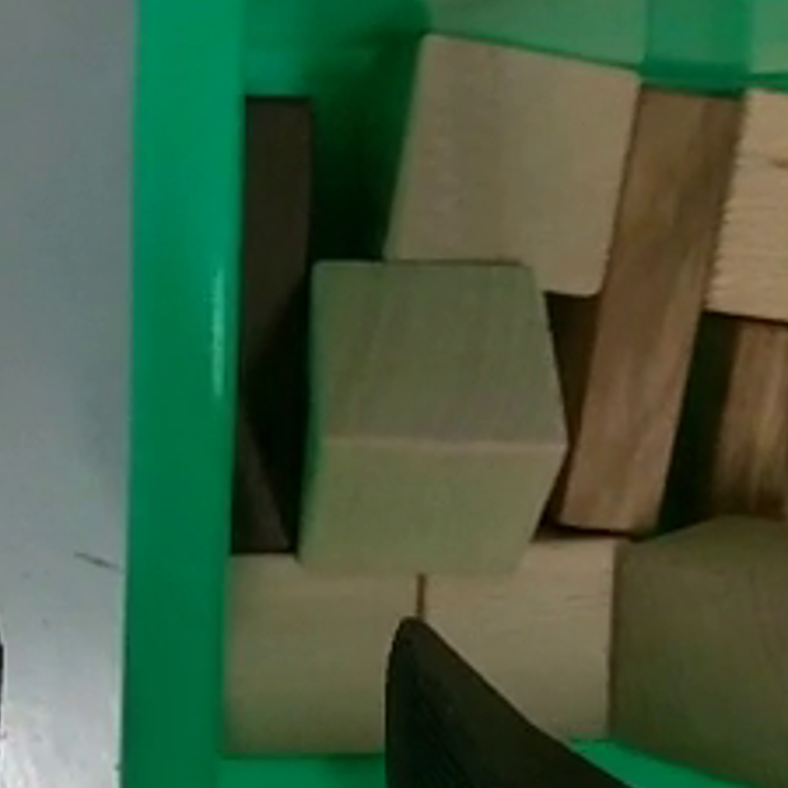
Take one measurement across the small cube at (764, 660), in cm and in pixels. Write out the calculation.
Physical span ≈ 3.6 cm
Endpoints: (754, 785), (777, 524)
Span in pixels = √((777 − 754)² + (785 − 524)²) = 262 px
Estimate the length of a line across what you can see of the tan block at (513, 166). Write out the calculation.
Physical span ≈ 2.9 cm
Endpoints: (403, 145), (617, 186)
Span in pixels = √((617 − 403)² + (186 − 145)²) = 218 px
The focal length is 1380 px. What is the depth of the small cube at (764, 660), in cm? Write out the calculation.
Distance from the camera = focal length × physical span ÷ span in pixels = 1380 × 3.6 ÷ 262 = 19.0 cm
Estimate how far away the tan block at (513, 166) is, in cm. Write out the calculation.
Distance from the camera = focal length × physical span ÷ span in pixels = 1380 × 2.9 ÷ 218 = 18.4 cm
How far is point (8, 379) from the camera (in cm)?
20.5
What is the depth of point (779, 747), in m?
0.176
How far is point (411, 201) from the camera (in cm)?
17.7
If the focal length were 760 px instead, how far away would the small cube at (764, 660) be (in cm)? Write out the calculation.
Distance from the camera = focal length × physical span ÷ span in pixels = 760 × 3.6 ÷ 262 = 10.4 cm
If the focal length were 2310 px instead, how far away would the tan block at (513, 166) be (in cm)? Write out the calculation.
Distance from the camera = focal length × physical span ÷ span in pixels = 2310 × 2.9 ÷ 218 = 30.7 cm
